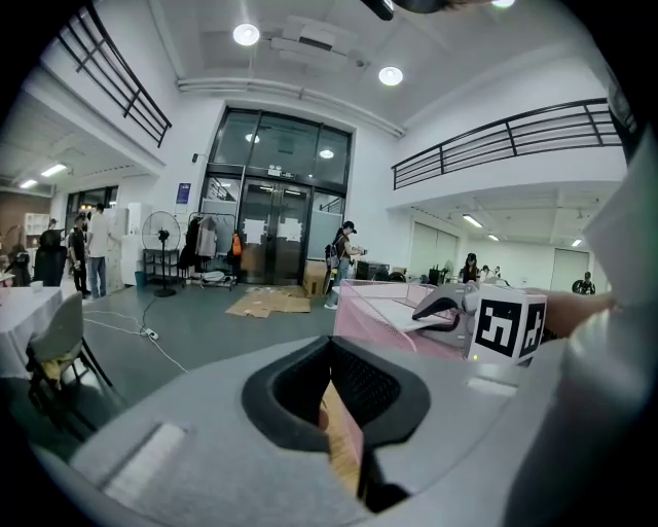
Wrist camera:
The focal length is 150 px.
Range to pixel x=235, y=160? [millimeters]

~2943 mm

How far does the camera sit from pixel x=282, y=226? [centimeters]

~351.5 cm

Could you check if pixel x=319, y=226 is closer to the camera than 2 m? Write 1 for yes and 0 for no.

0

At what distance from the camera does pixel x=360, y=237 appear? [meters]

~3.936 m

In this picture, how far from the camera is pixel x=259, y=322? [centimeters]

~189.6 cm

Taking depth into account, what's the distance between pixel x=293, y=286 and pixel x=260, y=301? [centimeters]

~117.7 cm

